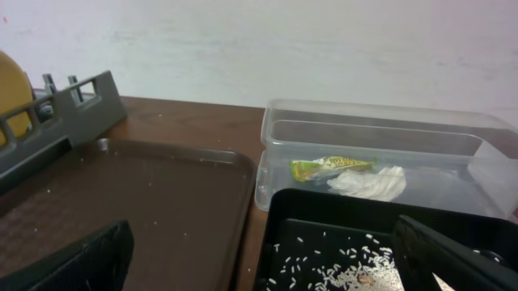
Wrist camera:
Measured left/right from the fingertips, the dark brown serving tray at (173, 188) sits 116 millimeters left.
From the fingertips, the distance to the yellow plate at (14, 86) comes to 412 millimeters.
Looking down the gripper's axis, the fingertips are behind the dark brown serving tray at (173, 188) by 232 millimeters.
